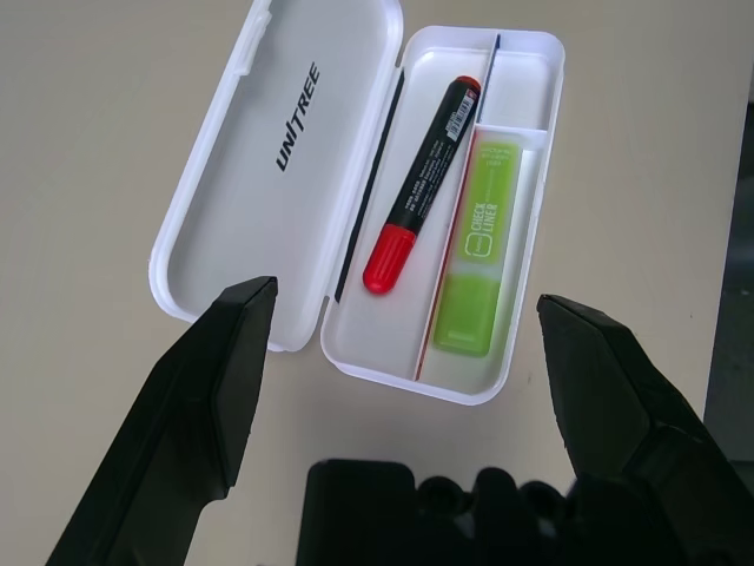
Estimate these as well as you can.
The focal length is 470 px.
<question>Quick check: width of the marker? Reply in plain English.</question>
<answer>I'd say 1.6 cm.</answer>
